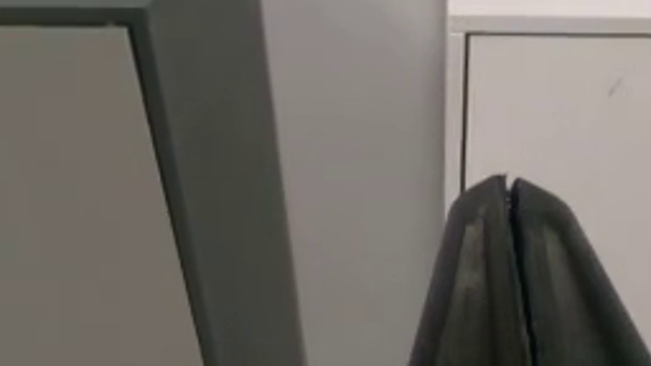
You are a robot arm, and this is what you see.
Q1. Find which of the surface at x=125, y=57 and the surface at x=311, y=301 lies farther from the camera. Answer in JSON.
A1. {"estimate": "surface at x=311, y=301"}

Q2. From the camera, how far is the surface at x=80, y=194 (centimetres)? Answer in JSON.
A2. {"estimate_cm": 55.0}

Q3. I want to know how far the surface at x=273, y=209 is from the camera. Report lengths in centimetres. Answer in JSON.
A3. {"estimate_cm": 81.8}

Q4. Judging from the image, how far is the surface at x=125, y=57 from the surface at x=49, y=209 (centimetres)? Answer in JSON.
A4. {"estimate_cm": 12.9}

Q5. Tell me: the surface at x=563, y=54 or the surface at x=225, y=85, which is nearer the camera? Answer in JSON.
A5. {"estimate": "surface at x=563, y=54"}

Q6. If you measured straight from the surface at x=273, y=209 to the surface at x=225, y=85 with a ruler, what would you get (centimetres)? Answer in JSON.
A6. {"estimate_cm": 21.1}

